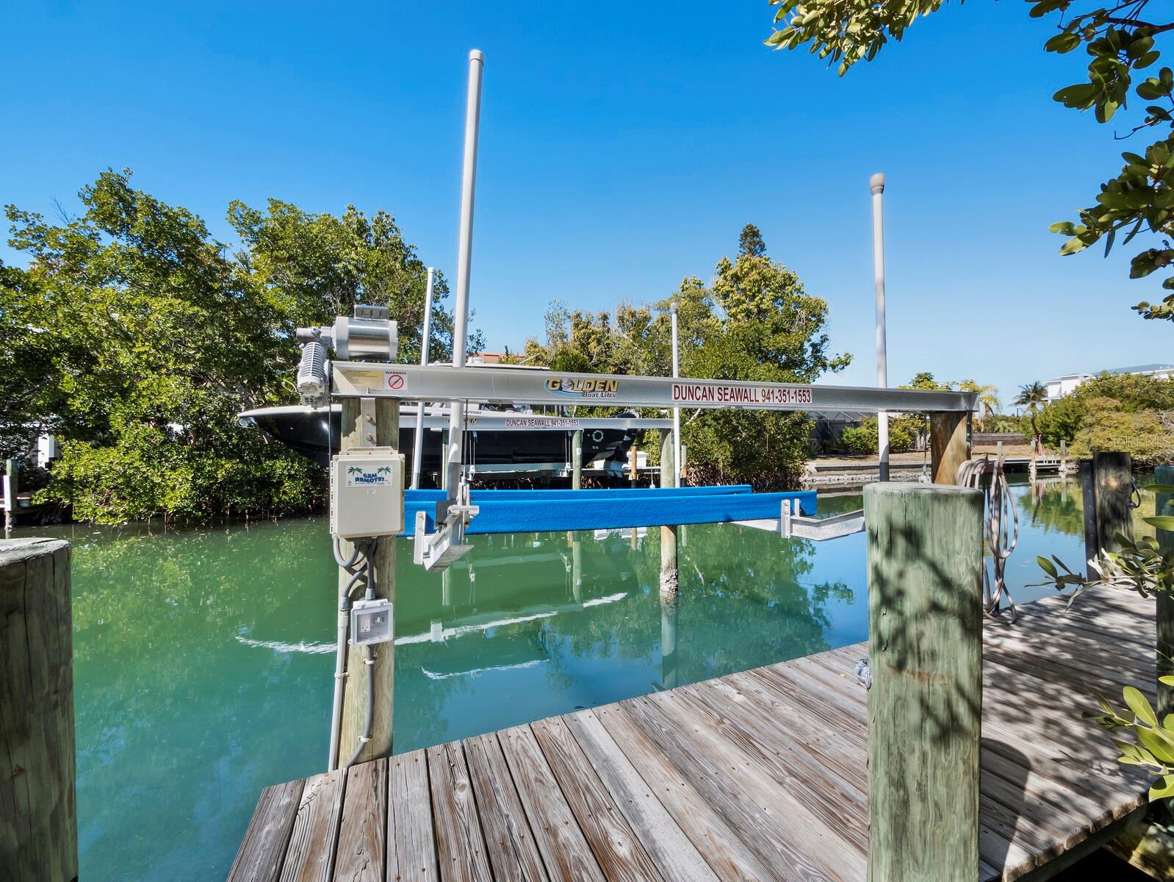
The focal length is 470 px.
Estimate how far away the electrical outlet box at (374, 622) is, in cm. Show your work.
Edge pixels: (371, 599), (371, 645)
Real size ~ 17.8 cm
Apparent size = 645 - 599 = 46 px
Depth = focal length * real size / apparent size = 470 * 17.8 / 46 = 181.9 cm
